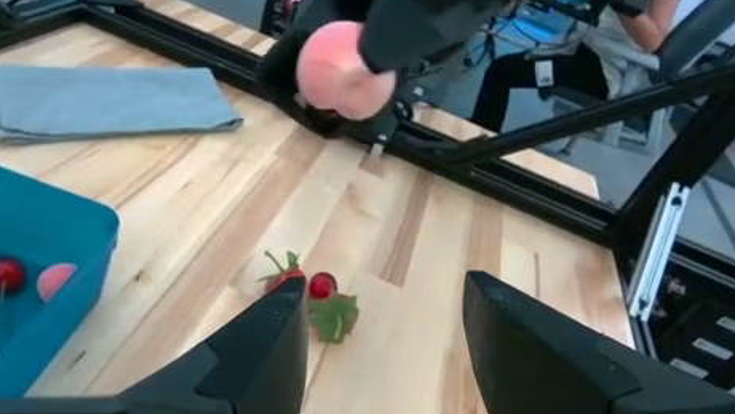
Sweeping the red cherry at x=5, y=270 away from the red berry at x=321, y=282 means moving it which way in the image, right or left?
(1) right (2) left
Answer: 2
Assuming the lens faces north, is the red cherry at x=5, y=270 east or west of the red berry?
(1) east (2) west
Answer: 2
